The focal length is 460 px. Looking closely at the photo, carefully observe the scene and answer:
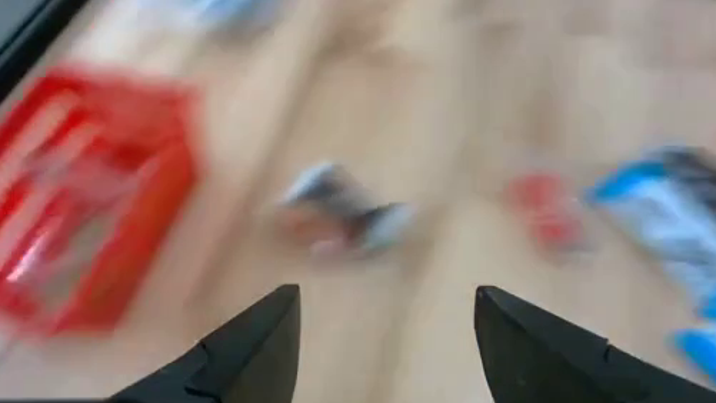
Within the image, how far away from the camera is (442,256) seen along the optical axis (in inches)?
10.37

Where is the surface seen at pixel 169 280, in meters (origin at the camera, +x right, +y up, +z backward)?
(-0.113, -0.047, -0.270)

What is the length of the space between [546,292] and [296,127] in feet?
0.619

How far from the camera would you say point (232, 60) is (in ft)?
1.177

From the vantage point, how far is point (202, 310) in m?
0.259

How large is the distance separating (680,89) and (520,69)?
0.101 meters

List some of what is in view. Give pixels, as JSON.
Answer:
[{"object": "red mesh basket", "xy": [43, 220]}]

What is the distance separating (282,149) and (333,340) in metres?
0.134

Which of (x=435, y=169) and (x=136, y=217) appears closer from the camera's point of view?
(x=136, y=217)

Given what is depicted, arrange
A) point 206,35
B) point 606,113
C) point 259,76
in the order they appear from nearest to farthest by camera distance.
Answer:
1. point 606,113
2. point 259,76
3. point 206,35

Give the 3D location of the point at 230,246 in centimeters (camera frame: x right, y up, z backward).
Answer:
(-7.8, -2.7, -27.9)

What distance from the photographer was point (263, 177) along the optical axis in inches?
11.87

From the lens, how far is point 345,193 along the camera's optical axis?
0.281 m

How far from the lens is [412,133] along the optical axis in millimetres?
309

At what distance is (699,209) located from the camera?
253 millimetres

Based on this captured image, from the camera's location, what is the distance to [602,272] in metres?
0.251

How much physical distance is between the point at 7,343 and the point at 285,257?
0.556 ft

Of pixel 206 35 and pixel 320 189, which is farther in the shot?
pixel 206 35
